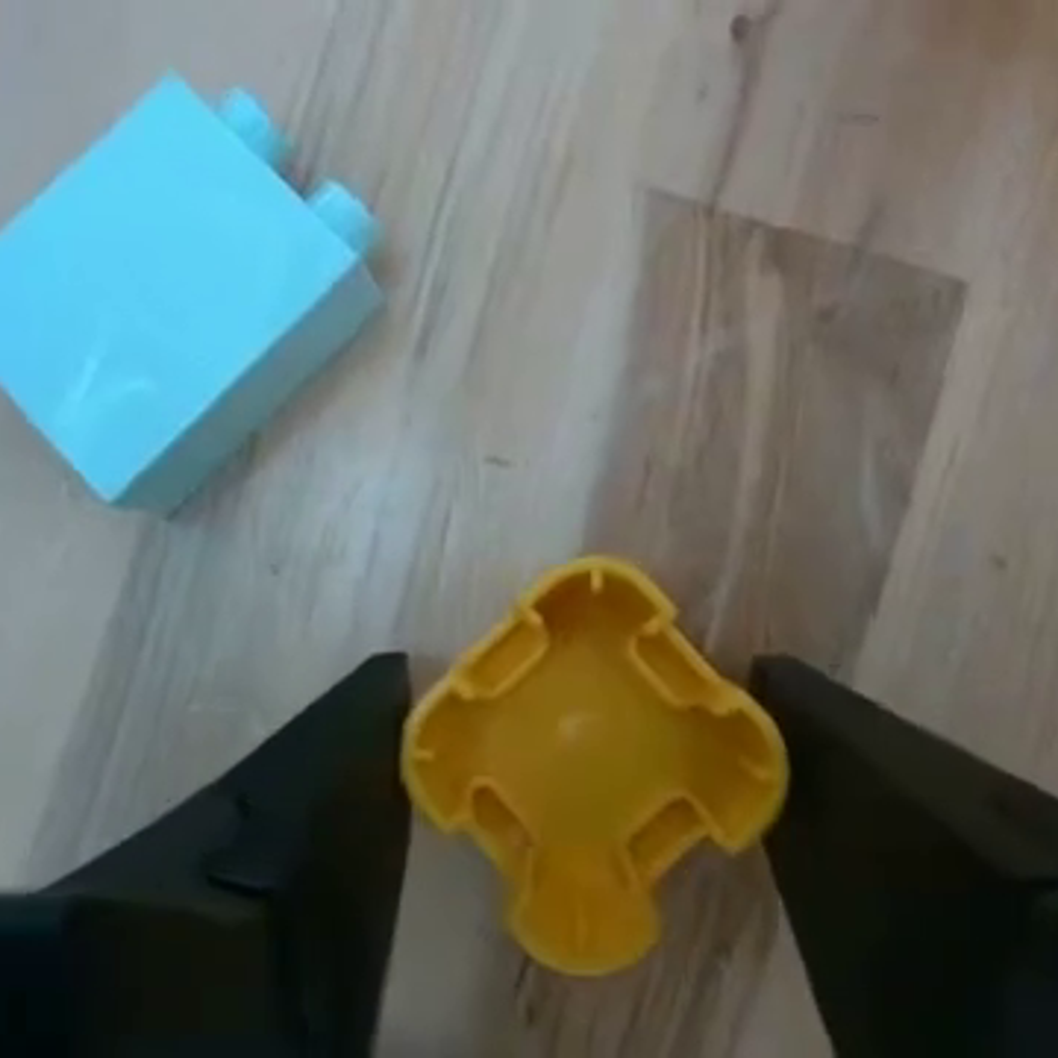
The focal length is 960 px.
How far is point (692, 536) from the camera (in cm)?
11.4
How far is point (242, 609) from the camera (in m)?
0.117
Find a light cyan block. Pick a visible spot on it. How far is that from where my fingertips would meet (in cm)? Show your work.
Where the fingertips would meet: pixel (591, 705), depth ≈ 11.0 cm
Light cyan block: pixel (166, 292), depth ≈ 10.5 cm
Forward = object depth − fingertip depth = 10.5 − 11.0 = -0.5 cm
Right of the fingertips ≈ -4.7 cm
Down from the fingertips ≈ -4.6 cm
Total distance = √(forward² + right² + down²) = √((-0.5)² + (-4.7)² + (-4.6)²) = 6.6 cm
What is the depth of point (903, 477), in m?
0.113
